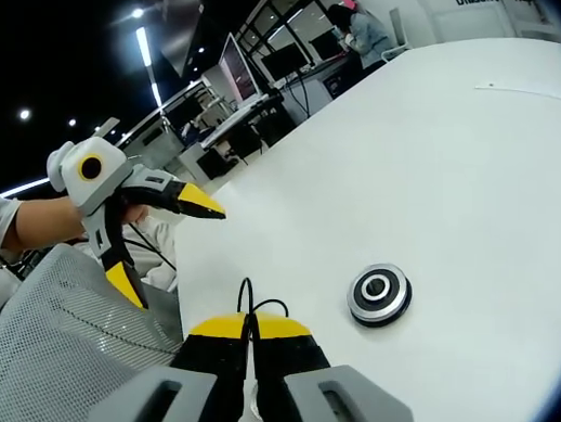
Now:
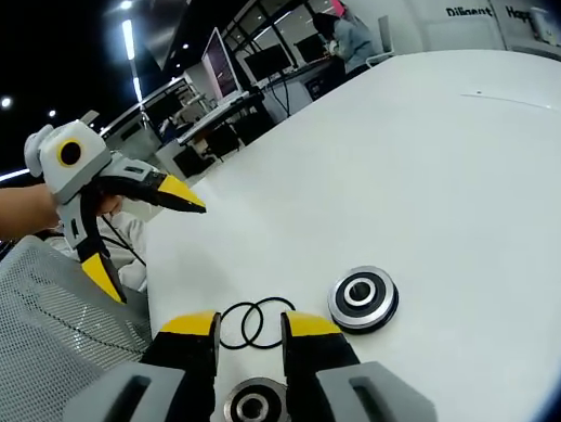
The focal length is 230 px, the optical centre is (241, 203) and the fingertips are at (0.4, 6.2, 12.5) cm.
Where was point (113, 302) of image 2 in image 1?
[136, 307]
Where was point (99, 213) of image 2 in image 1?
[124, 221]
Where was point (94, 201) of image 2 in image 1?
[119, 210]
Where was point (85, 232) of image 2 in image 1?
[108, 242]
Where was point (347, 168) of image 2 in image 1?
[363, 169]
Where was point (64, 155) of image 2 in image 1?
[85, 170]
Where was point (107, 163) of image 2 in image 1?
[129, 174]
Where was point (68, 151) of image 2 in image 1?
[89, 166]
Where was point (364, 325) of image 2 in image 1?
[379, 318]
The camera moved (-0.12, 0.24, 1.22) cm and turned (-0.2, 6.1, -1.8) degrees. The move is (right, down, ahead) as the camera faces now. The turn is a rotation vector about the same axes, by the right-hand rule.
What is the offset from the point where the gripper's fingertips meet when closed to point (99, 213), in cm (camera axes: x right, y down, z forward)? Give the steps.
In image 1: (124, 221)
Lens distortion: too large to triangulate
Estimated depth: about 23.9 cm
Right of the camera: about -17.3 cm
Down from the camera: about 1.1 cm
Offset = (right, down, depth) - fingertips = (-17.3, 1.1, 23.9) - (0.4, 6.2, 12.5) = (-17.7, -5.1, 11.4) cm
Between the fingers? no
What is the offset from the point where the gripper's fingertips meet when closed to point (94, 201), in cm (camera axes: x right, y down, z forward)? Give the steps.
In image 1: (119, 210)
Lens distortion: too large to triangulate
Estimated depth: about 22.2 cm
Right of the camera: about -16.7 cm
Down from the camera: about -0.3 cm
Offset = (right, down, depth) - fingertips = (-16.7, -0.3, 22.2) - (0.4, 6.2, 12.5) = (-17.1, -6.5, 9.7) cm
Between the fingers? no
